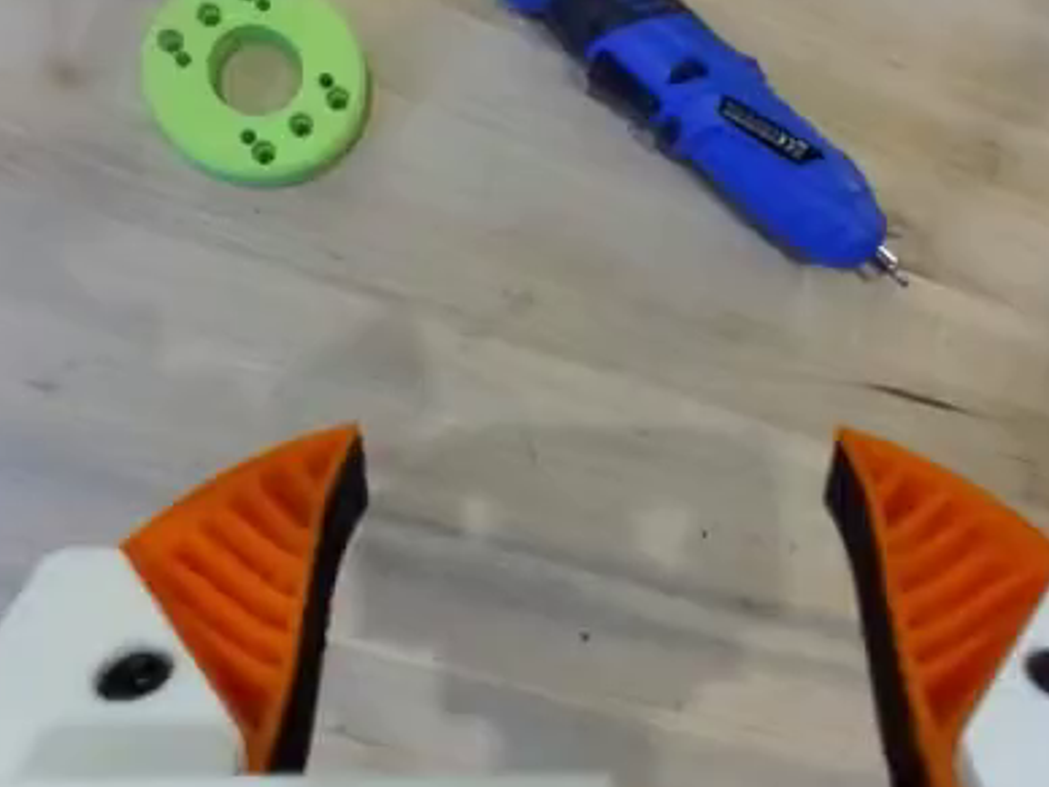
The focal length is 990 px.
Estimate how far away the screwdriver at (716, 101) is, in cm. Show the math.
Actual size ≈ 5.7 cm
Endpoints: (670, 155), (753, 59)
Size in the image = √((753 − 670)² + (155 − 59)²) = 127 px
Depth = focal length × actual size ÷ size in the image = 990 × 5.7 ÷ 127 = 44.4 cm
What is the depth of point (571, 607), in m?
0.463
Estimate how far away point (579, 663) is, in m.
0.462
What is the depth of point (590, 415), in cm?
47.0
